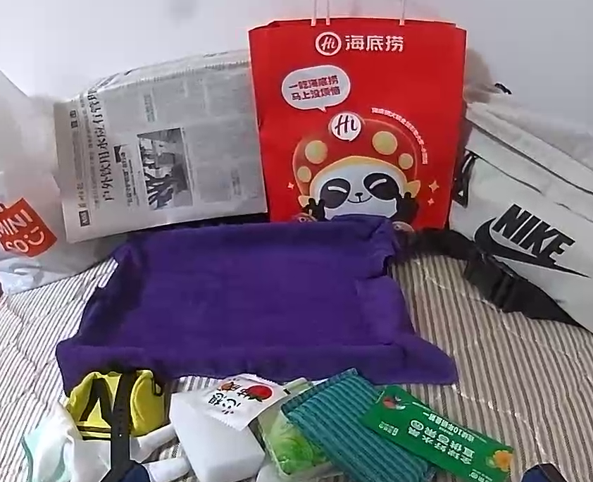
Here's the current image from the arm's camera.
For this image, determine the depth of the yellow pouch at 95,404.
14.3 inches

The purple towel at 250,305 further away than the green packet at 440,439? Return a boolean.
true

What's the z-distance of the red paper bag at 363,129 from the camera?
18.8 inches

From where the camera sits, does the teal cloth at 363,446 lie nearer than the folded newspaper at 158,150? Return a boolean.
true

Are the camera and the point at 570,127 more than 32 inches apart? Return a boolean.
false

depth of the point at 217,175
20.9 inches

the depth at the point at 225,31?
20.4 inches

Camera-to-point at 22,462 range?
13.1 inches

